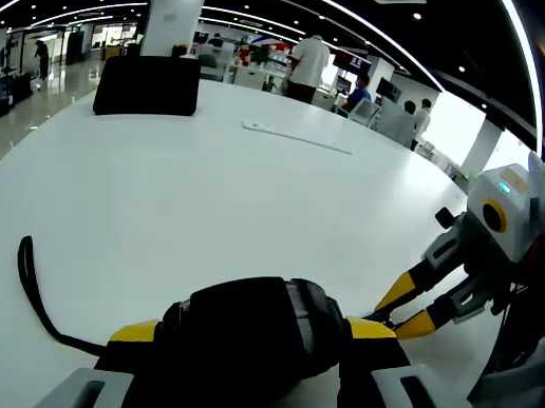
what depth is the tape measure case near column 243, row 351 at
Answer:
about 2.3 in
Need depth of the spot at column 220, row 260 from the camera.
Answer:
about 7.0 in
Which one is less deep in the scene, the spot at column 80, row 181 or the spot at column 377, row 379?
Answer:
the spot at column 377, row 379
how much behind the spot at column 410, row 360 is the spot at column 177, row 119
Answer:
about 9.1 in
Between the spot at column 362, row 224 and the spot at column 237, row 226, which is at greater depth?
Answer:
the spot at column 362, row 224
